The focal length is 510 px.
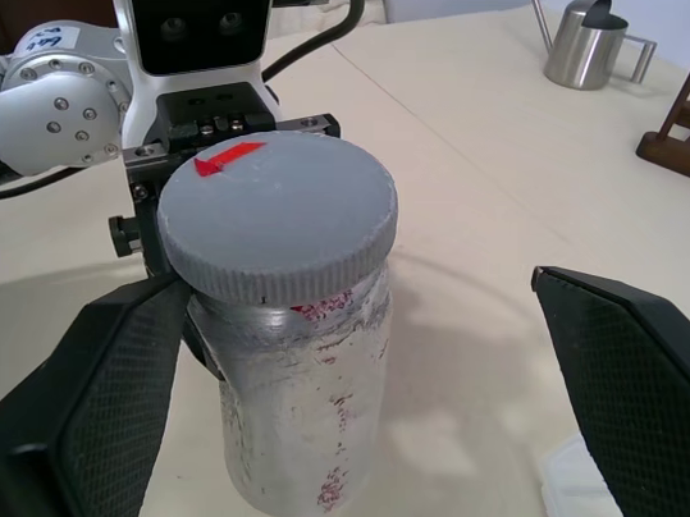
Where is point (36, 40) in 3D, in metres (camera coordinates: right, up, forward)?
(-0.138, 0.097, 0.215)

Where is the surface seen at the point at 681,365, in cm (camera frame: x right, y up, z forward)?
(4.3, -1.4, 6.6)

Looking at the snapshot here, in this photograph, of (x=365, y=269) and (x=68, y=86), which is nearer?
(x=365, y=269)

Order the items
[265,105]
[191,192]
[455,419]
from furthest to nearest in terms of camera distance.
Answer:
[455,419] > [265,105] > [191,192]

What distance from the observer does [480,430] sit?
26.8 centimetres

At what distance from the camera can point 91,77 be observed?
0.704ft

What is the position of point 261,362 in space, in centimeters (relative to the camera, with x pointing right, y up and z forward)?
(-1.7, -2.1, 10.5)

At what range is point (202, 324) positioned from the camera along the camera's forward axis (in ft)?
0.348

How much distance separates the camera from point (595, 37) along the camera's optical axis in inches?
21.54

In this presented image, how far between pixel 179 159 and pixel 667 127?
46.7 cm

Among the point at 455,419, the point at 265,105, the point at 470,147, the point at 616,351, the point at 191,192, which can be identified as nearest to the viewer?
the point at 616,351

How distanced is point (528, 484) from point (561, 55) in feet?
1.642

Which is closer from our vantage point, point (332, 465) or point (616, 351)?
point (616, 351)

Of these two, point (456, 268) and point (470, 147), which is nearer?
point (456, 268)

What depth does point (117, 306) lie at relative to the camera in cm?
7.5

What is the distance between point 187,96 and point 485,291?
0.237 meters

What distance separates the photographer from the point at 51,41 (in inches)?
8.42

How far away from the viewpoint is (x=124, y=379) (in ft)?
0.229

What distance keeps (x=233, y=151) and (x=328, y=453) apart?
79 millimetres

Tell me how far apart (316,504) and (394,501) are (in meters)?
0.106

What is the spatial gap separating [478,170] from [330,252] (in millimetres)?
384

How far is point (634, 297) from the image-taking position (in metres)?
0.079

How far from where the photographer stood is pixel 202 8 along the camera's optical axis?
14.8cm
